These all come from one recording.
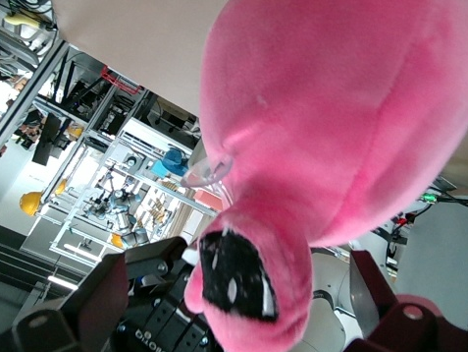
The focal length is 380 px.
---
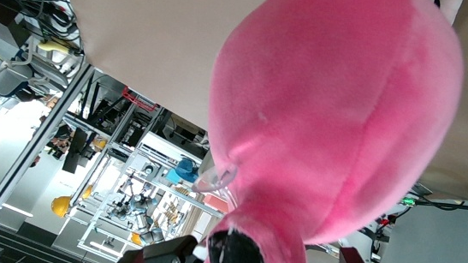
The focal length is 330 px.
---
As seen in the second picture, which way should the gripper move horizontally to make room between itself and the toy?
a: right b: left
b

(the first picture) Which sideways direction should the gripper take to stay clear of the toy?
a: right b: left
b

